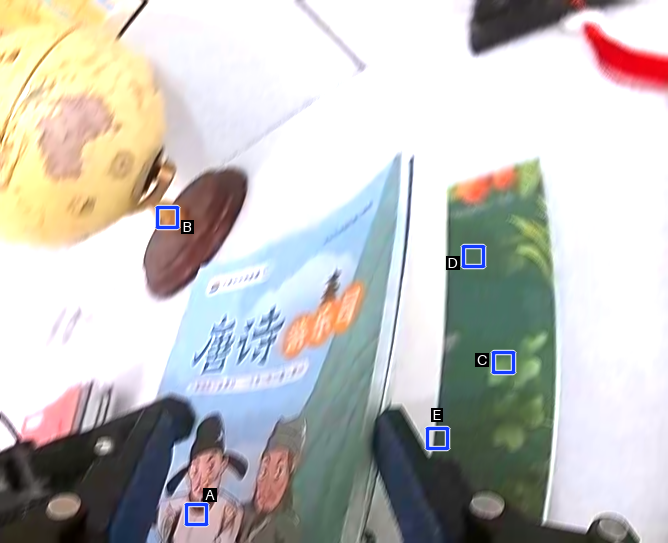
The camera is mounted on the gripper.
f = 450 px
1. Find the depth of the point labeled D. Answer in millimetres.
Estimated at 176 mm.
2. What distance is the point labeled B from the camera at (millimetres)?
Roughly 380 mm.
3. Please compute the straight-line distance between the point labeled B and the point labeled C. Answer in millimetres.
Just about 324 mm.
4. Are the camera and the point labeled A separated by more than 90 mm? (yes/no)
yes
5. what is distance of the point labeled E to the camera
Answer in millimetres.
Around 142 mm.
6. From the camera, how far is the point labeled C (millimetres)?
About 141 mm.
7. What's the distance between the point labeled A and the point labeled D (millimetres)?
Best guess: 157 mm.
